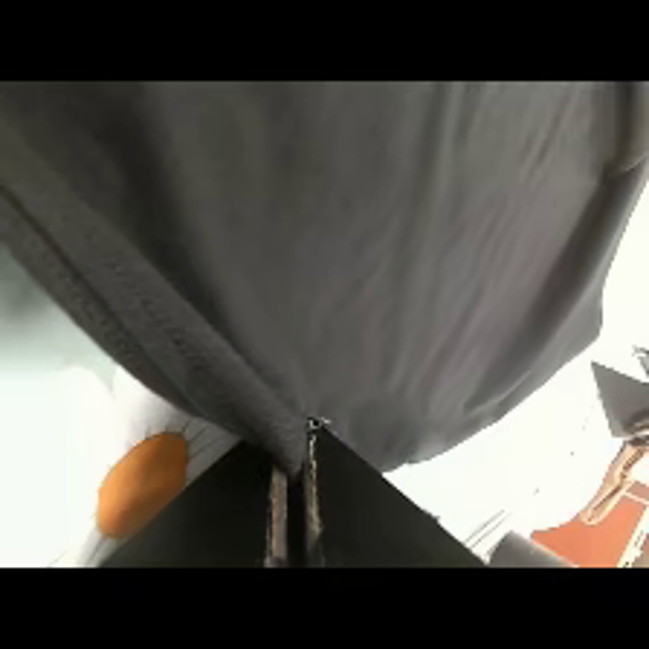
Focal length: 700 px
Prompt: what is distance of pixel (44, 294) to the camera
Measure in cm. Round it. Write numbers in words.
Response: seventeen centimetres

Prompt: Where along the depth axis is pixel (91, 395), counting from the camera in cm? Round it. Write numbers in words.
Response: twenty centimetres

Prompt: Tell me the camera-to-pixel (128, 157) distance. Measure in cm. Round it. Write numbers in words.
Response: seventeen centimetres

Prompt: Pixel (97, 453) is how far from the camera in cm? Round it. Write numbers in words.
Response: twenty-one centimetres

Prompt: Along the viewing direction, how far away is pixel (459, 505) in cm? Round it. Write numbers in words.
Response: fifty-eight centimetres

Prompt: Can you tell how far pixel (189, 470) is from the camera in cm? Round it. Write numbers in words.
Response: twenty-five centimetres

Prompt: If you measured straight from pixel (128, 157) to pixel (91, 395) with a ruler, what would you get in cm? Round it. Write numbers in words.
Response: seven centimetres

